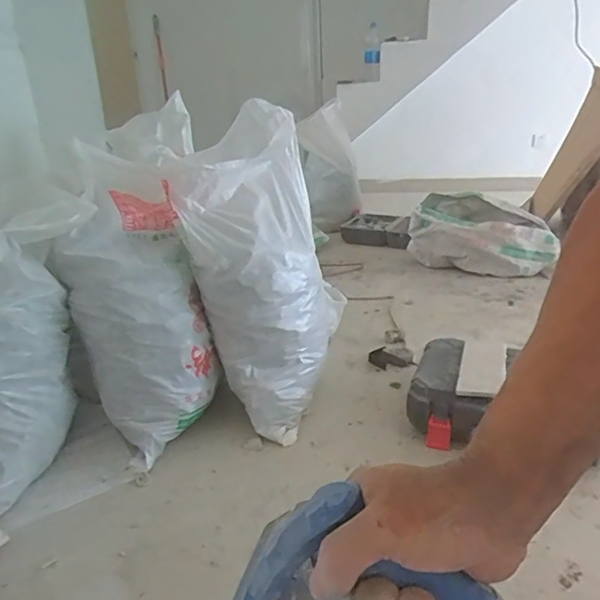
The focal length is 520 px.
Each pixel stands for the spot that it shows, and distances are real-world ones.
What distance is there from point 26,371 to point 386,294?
4.004ft

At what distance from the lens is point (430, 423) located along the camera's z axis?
109.2cm

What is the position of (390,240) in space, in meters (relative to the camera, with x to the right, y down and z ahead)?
(0.416, -0.275, 2.390)

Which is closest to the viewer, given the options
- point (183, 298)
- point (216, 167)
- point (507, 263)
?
point (216, 167)

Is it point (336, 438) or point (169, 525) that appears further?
point (336, 438)

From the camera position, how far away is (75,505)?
3.301 feet

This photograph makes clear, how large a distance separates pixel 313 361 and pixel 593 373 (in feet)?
3.086

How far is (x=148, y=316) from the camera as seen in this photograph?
1078mm

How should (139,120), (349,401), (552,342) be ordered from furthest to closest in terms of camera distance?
(139,120), (349,401), (552,342)

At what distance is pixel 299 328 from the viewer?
1.147 m

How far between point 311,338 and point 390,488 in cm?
91.5

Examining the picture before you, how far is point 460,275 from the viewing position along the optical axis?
2.009m

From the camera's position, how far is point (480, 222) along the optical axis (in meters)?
1.944

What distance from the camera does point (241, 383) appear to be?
1.146 meters

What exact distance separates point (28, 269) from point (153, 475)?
488 millimetres

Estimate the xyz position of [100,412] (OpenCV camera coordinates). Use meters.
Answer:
(-0.496, 0.278, 1.283)

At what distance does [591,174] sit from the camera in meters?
2.118

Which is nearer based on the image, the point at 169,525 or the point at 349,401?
the point at 169,525

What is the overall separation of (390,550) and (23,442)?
0.972 m

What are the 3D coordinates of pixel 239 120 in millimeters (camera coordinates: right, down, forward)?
(-143, -425, 1224)

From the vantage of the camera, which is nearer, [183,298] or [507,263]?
[183,298]

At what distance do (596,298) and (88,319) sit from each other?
1035 mm

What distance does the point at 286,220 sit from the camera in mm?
1238
